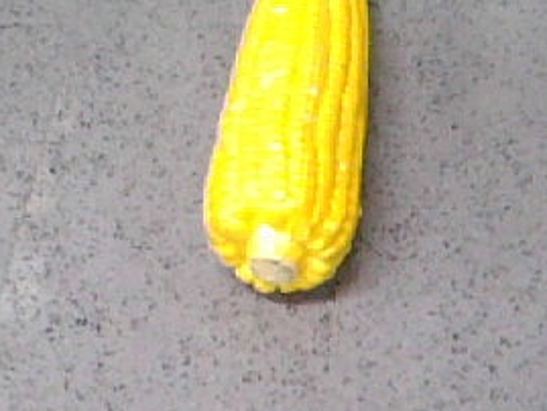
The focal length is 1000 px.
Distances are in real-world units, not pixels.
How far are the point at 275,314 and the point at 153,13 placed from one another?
0.155 metres

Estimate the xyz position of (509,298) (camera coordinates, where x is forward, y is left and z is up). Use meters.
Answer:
(0.337, -0.078, -0.030)

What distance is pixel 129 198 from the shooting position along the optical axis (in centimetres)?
36.1

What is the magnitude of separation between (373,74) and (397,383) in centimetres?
13.5

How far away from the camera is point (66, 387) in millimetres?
316

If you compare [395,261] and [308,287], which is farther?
[395,261]

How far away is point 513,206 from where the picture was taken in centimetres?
35.9

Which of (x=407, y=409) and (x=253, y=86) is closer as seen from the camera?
(x=407, y=409)

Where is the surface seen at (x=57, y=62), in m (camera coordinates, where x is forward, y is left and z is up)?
(0.402, 0.088, 0.058)

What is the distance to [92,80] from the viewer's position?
0.396 metres

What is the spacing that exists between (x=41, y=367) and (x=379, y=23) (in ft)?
0.652

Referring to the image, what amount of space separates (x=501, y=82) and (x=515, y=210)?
63 mm

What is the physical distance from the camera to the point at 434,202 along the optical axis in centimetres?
36.0

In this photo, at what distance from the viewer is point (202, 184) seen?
0.365m

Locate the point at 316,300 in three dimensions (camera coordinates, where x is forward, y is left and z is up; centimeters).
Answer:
(33.5, -1.4, -3.1)

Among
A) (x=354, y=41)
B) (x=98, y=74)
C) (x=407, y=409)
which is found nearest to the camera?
(x=407, y=409)

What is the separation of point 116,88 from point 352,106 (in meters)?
0.106

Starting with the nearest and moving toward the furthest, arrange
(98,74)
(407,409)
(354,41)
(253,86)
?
(407,409), (253,86), (354,41), (98,74)

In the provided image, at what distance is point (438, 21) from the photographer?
0.416m

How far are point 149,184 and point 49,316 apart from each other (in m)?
0.062

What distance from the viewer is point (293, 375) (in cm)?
31.9

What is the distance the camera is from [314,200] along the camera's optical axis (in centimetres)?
30.7
